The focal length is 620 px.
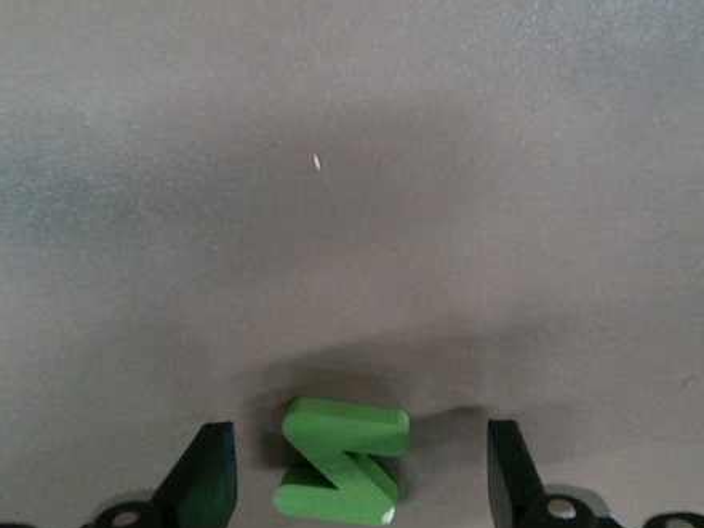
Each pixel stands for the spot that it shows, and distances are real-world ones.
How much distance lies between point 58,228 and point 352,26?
8.8 cm

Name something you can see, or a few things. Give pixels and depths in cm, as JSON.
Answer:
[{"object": "green zigzag letter", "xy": [340, 463], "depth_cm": 16.2}]

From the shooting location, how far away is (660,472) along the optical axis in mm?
163

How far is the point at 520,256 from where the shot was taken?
0.494ft

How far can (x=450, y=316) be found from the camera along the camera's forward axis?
0.156m

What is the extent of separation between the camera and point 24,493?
179mm

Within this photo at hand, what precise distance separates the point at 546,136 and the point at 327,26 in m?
0.058

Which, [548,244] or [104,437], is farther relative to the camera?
[104,437]

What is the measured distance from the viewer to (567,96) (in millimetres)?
140

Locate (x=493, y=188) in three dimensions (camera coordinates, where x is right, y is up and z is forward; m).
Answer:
(0.034, 0.018, 0.147)

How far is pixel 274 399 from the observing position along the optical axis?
6.54 inches

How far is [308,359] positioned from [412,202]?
0.160ft

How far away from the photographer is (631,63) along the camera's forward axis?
13.7 cm

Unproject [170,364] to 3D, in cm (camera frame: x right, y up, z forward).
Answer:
(-4.6, -2.6, 16.6)

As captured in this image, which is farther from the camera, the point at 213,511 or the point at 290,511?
the point at 290,511

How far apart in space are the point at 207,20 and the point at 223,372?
0.087m

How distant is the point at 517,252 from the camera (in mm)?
150
